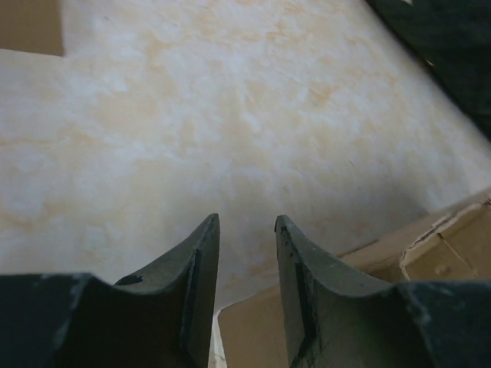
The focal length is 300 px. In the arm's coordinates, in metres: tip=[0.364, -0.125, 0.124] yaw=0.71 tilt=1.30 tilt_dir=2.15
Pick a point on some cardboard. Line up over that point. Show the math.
Cardboard: pixel (29, 22)
Going straight down, the gripper lands at: (196, 255)
Offset right in the image ≈ -0.147 m
Offset up in the image ≈ 0.158 m
Image right, in the arm's axes = (cos(yaw), sin(yaw)) = (cos(0.71), sin(0.71)) = (0.758, 0.652)
Image up, in the arm's axes = (-sin(yaw), cos(yaw)) = (-0.652, 0.758)
Move = offset right * image right + offset up * image up = -0.147 * (0.758, 0.652) + 0.158 * (-0.652, 0.758) = (-0.214, 0.024) m
Target = tip + move = (0.364, -0.125) + (-0.214, 0.024) = (0.150, -0.101) m
Distance to move = sqrt((-0.214)^2 + 0.024^2) = 0.215 m
Lined up already (within 0.02 m)? 0.215 >= 0.02, so no
